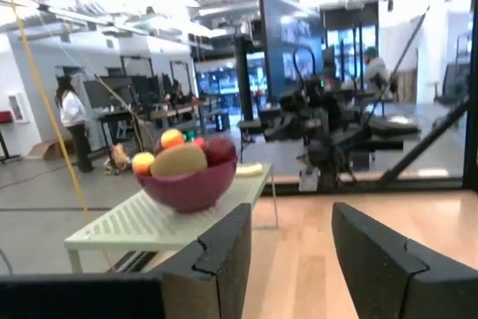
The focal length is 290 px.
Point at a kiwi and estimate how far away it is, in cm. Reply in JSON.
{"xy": [181, 159], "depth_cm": 35.5}
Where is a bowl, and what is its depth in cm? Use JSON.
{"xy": [191, 191], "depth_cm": 36.2}
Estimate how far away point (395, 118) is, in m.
1.304
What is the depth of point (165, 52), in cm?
491.5
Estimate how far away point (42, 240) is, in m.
2.454
